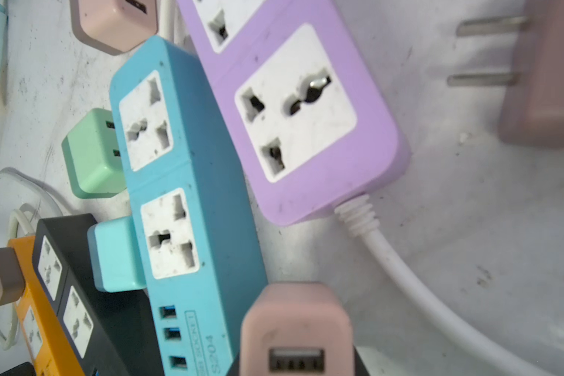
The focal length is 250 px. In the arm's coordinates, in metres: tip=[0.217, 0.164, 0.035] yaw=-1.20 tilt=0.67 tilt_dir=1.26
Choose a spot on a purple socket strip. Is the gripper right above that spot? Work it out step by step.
Purple socket strip: pixel (290, 106)
Going straight down, the gripper lands at: (317, 322)
Error right in the image ≈ 0.004 m
Error up in the image ≈ 0.081 m
Image right, in the arm's axes = (cos(yaw), sin(yaw)) = (cos(-1.20), sin(-1.20)) = (0.362, -0.932)
Image up, in the arm's axes = (-sin(yaw), cos(yaw)) = (0.932, 0.362)
Move = error right × image right + error up × image up = 0.004 × (0.362, -0.932) + 0.081 × (0.932, 0.362) = (0.077, 0.026) m
Goal = tip + move = (0.217, 0.164) + (0.077, 0.026) = (0.294, 0.190) m
Distance to move = √(0.077² + 0.026²) = 0.081 m
Lined up (within 0.02 m)? 0.081 ≥ 0.02, so no
